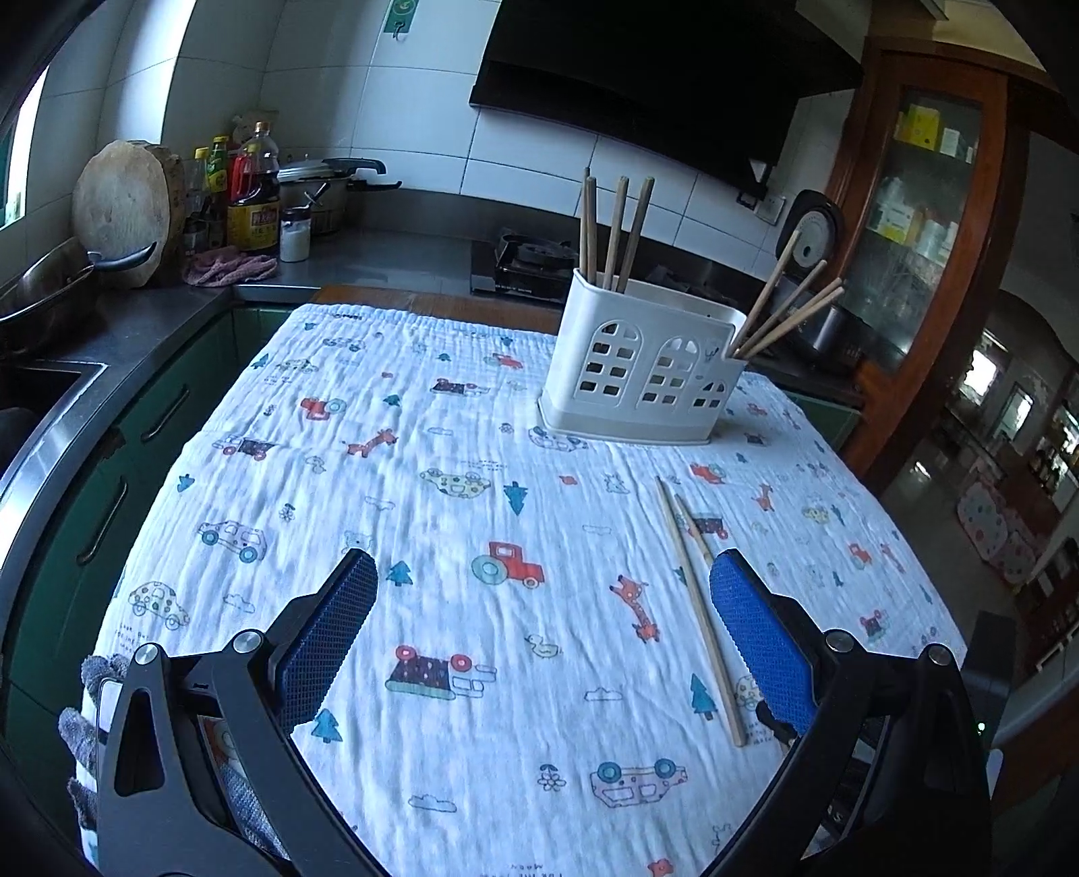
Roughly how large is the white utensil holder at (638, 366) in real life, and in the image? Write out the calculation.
True size ≈ 15.7 cm
Edges: (626, 440), (667, 288)
Size in pixels = √((667 − 626)² + (440 − 288)²) = 157 px
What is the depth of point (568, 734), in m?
0.18
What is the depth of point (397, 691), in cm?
17.3
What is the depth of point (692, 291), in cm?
96.9
